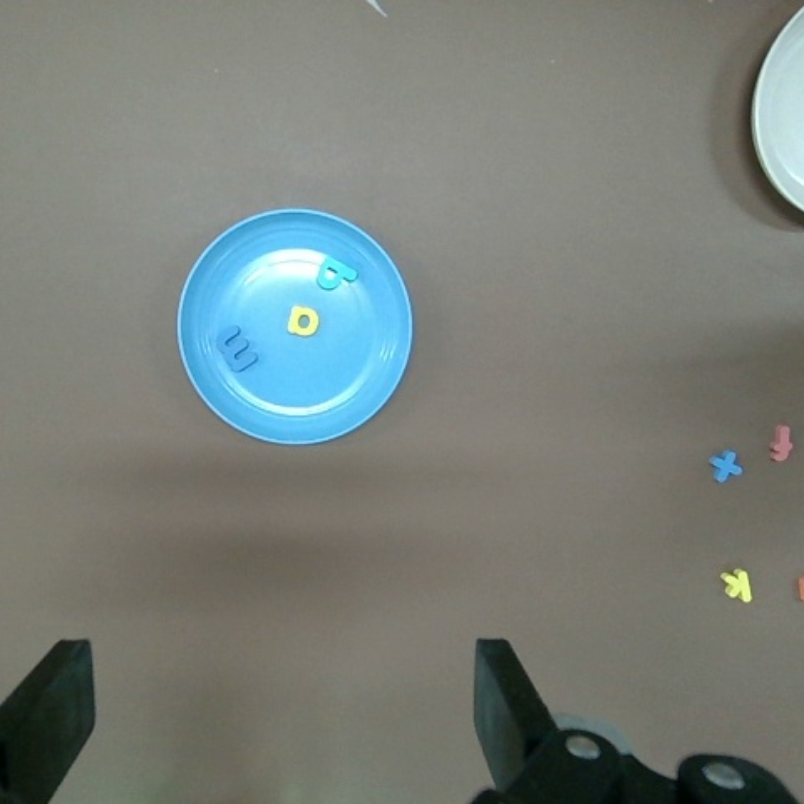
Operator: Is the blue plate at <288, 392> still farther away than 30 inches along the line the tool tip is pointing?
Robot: No.
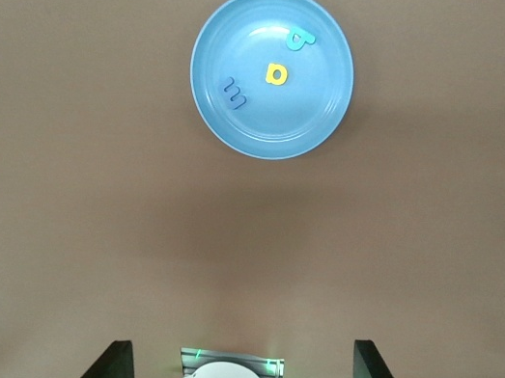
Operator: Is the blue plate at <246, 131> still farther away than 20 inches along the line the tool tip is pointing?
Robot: No.
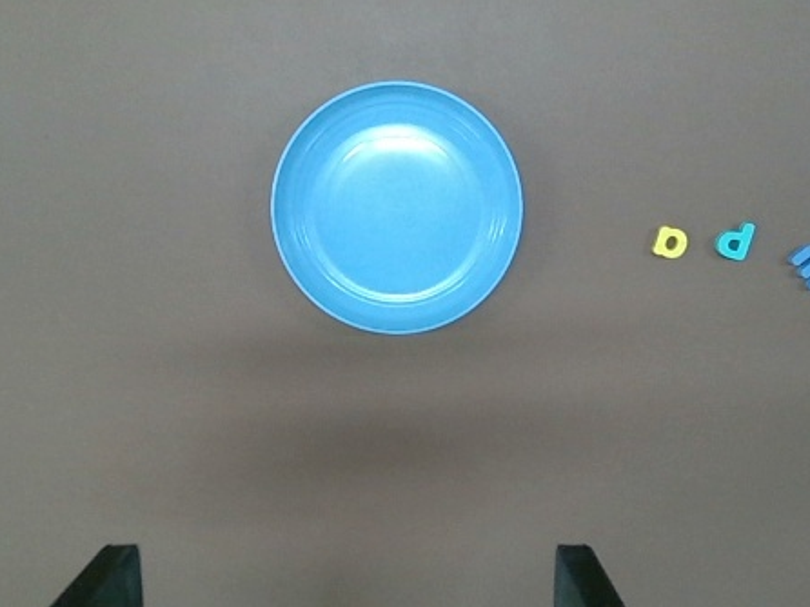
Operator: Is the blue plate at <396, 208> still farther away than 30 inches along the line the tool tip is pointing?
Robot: No.
